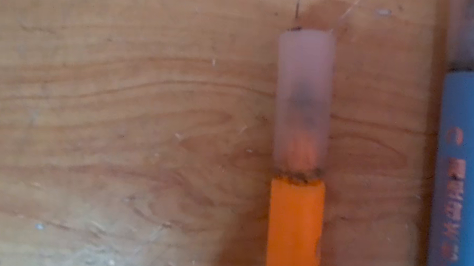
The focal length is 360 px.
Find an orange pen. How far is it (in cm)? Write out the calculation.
Pixel: (288, 246)
Edge pixels: (267, 243), (318, 246)
Span in pixels = sqrt((318 - 267)**2 + (246 - 243)**2) = 51 px
Physical span ~ 1.4 cm
Distance from the camera = focal length * physical span / span in pixels = 360 * 1.4 / 51 = 9.9 cm
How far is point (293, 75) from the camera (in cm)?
10.0
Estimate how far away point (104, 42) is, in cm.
9.9
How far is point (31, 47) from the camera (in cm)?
9.7
